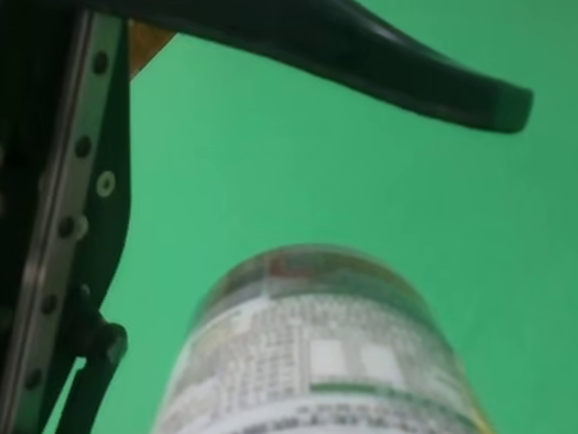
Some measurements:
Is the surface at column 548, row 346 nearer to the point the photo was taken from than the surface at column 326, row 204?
yes
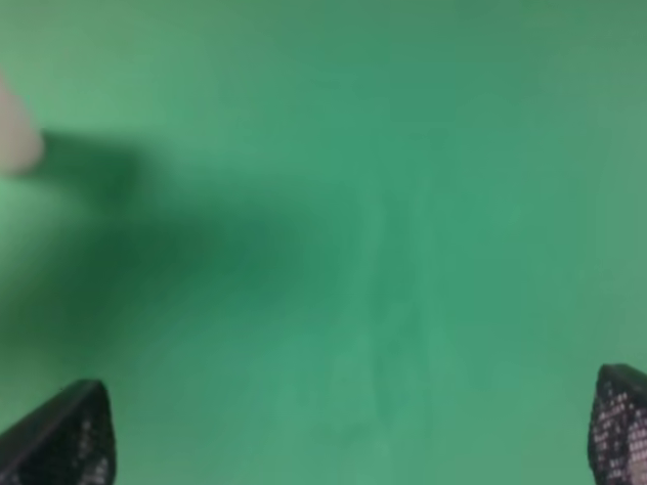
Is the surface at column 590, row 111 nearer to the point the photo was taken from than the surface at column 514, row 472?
no
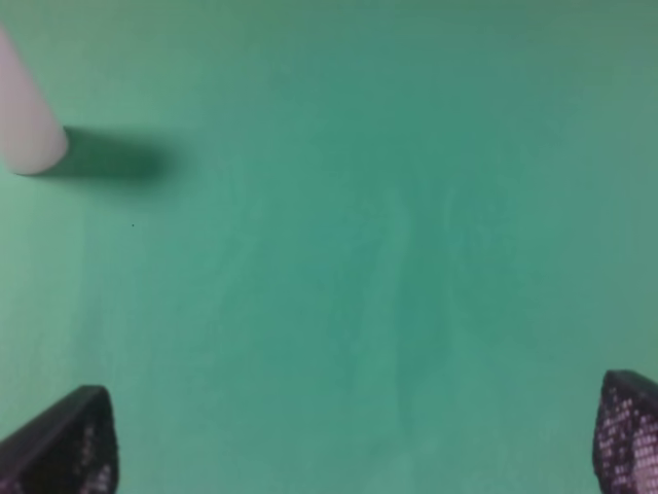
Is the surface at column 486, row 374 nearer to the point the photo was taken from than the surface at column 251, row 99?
yes
